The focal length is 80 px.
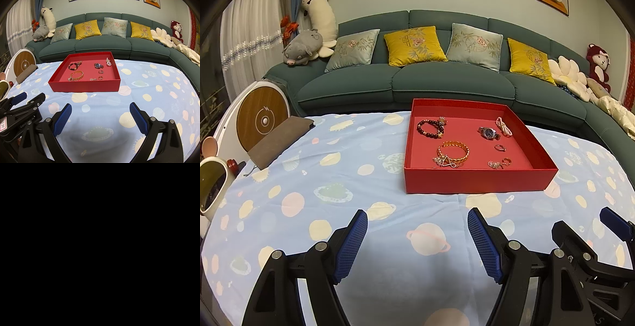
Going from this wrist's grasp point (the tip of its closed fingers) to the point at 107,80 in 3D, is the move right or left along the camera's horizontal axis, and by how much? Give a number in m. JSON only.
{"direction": "right", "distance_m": 0.020}

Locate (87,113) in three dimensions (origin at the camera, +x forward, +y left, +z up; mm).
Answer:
(193, 34, -88)

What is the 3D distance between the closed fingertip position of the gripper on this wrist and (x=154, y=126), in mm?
94

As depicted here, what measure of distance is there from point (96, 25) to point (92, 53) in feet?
3.536

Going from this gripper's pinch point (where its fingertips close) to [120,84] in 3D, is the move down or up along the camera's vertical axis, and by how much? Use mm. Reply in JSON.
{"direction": "up", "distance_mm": 25}

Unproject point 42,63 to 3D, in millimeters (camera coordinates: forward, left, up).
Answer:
(469, 457, 136)

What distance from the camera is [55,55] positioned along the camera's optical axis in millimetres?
924

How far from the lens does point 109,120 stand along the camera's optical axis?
17.6cm

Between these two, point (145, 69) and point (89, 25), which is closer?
point (145, 69)

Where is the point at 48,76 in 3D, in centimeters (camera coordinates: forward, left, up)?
(33.0, 26.2, 2.3)

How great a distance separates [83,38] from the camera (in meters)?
1.058

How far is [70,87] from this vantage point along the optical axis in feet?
0.778

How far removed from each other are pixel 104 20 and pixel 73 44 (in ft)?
2.583

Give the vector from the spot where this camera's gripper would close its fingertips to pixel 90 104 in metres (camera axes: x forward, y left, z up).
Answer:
(0.088, 0.028, -0.029)

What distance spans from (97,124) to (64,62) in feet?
1.037

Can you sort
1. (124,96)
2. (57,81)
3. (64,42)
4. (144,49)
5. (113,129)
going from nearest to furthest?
(113,129), (124,96), (57,81), (144,49), (64,42)

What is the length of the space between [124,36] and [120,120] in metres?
1.250

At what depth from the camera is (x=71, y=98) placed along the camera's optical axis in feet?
0.765

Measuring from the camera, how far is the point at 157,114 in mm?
165

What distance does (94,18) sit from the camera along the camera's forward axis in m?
1.112

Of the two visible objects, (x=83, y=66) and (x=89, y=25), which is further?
(x=89, y=25)

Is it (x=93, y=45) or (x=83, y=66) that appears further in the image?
(x=93, y=45)

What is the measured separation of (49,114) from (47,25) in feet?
6.201

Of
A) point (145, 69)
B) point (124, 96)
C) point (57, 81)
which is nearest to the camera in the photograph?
point (124, 96)

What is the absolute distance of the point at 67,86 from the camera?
233 mm

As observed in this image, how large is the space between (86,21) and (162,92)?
163.5 cm

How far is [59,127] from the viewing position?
2.51 inches
